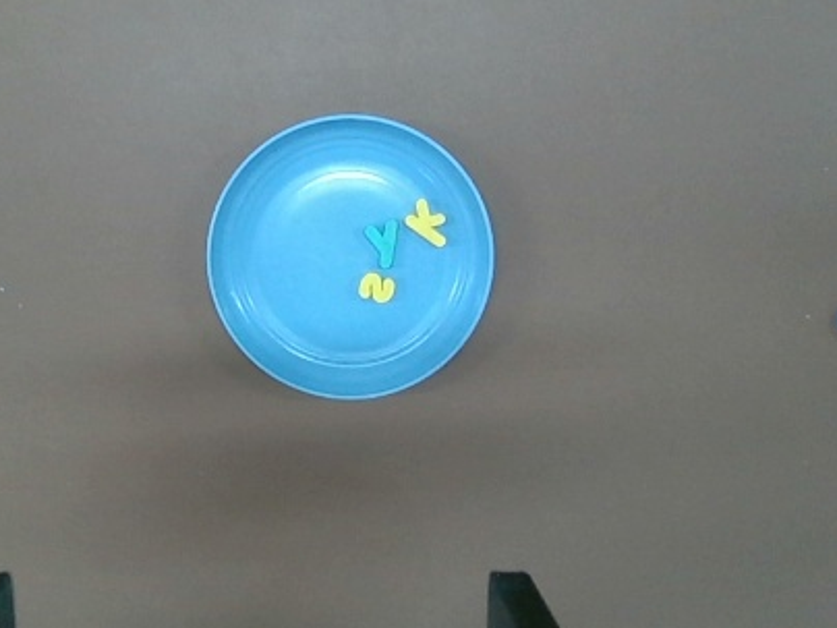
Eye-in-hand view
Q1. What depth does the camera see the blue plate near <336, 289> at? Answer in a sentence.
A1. The depth is 574 millimeters.

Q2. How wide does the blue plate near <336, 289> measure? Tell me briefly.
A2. Close to 196 millimeters.

